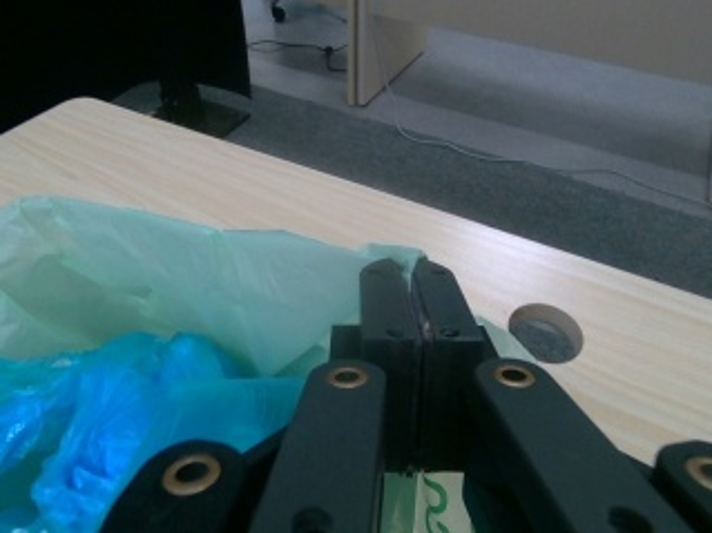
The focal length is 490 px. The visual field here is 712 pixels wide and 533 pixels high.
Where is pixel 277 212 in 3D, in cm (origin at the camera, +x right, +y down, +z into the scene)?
(-6.6, -4.5, 41.0)

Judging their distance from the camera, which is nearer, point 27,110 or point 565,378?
point 565,378

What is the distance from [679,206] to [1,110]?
1849 millimetres

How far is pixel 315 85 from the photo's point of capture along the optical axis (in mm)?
1868

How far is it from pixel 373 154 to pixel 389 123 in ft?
0.651

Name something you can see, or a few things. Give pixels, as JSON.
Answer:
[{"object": "blue bag", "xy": [52, 422]}]

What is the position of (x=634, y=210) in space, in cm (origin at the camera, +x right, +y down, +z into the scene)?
(81.0, -16.2, 139.9)

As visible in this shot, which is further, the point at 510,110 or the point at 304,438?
the point at 510,110

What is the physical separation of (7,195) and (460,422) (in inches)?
18.95

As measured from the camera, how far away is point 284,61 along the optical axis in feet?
6.592

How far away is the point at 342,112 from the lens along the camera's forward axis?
1.732 metres

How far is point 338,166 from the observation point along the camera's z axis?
1507mm

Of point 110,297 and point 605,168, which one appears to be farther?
point 605,168

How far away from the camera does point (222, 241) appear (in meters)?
0.167

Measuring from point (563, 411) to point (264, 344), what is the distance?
0.403ft

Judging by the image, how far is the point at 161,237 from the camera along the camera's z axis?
0.544 feet

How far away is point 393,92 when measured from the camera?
1.842m

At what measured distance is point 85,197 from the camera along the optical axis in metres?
0.424
